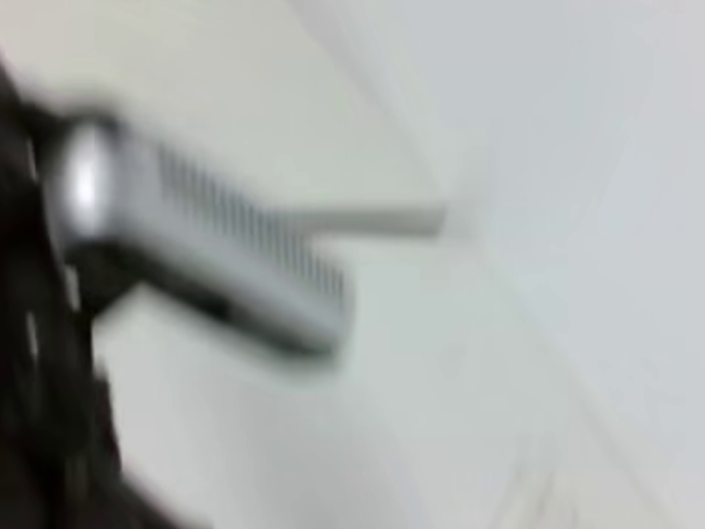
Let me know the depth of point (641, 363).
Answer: 74.1 centimeters
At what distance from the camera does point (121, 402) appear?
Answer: 67.2 centimeters
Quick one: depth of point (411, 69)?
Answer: 103.1 centimeters
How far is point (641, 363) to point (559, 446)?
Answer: 7.8 centimeters
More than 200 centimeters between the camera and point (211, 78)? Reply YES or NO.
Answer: NO
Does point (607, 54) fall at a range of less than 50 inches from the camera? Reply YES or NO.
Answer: YES
